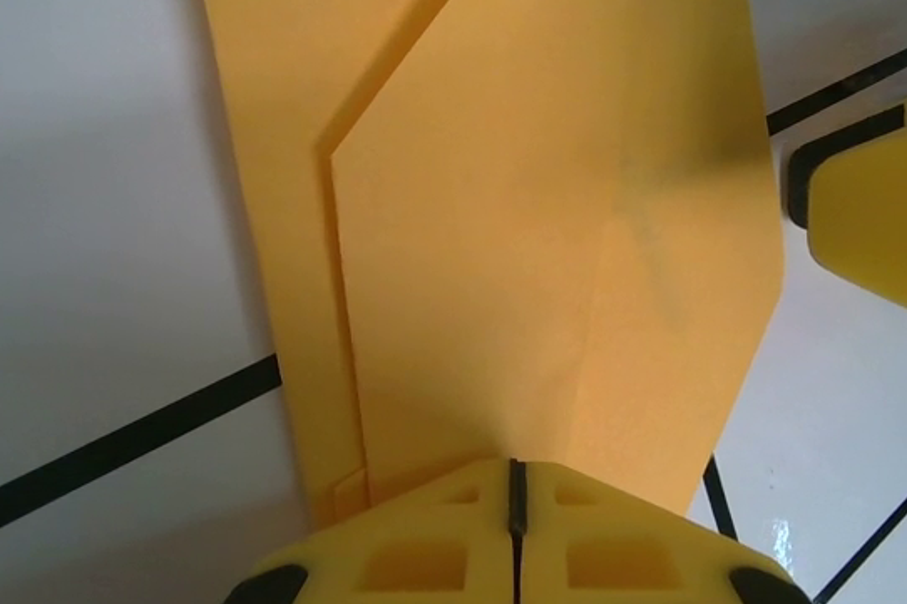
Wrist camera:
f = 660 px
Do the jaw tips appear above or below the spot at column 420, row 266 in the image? below
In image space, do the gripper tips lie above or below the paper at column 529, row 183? below
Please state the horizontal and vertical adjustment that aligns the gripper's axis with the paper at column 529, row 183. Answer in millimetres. 1 to the right, then 39 up
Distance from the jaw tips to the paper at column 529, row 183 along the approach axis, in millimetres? 21
